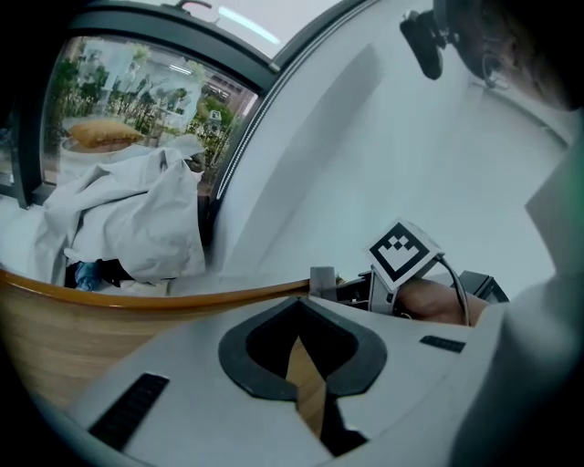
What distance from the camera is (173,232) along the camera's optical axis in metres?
0.22

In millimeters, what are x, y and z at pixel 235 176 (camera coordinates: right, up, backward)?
(-190, 176, -408)

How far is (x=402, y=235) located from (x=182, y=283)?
0.53 meters

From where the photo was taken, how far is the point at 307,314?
0.09 m

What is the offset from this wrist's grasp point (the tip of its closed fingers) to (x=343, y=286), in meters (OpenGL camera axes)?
(0.066, -0.032, -0.085)

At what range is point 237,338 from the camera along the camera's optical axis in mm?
51

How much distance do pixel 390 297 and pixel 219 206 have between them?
533 millimetres

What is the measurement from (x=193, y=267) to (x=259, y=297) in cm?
20.1

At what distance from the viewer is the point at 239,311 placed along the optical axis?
0.08 metres

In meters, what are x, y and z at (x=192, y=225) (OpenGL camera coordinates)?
(-0.206, 0.010, -0.240)

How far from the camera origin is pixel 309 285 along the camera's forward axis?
24.5 cm

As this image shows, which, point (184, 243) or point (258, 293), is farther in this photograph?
point (184, 243)

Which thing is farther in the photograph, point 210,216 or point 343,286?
point 210,216

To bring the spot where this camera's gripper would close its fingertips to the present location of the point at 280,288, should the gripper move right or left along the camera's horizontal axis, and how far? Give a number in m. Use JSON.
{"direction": "left", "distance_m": 0.030}

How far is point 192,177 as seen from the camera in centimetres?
26.8

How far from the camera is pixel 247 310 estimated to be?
78 mm

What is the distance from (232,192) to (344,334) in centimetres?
44.9

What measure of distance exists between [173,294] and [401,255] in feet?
1.70

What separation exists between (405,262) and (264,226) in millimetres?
293

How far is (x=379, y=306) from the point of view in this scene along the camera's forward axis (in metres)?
0.13

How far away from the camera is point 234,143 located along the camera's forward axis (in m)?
0.39

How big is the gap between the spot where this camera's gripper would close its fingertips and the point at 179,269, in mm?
293

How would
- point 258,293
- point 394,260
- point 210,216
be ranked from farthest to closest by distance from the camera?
point 210,216
point 258,293
point 394,260

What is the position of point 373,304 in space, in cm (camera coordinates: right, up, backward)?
(8.8, -8.2, -13.1)

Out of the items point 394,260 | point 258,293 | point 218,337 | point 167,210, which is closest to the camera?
point 218,337

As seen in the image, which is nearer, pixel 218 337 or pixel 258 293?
pixel 218 337

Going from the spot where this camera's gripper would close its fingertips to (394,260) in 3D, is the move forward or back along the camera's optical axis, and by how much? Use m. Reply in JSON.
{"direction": "forward", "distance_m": 0.023}
